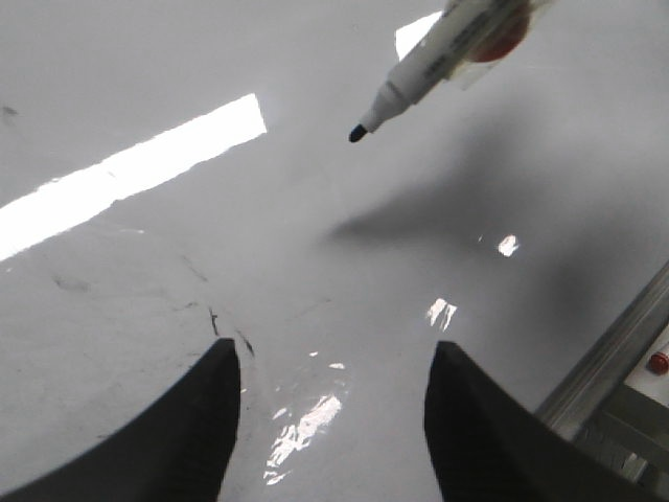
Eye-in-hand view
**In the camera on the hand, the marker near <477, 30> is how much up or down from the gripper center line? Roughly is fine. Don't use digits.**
Up seventy-three millimetres

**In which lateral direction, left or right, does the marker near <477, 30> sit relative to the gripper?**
Right

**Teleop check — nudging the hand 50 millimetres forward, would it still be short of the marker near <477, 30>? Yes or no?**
Yes

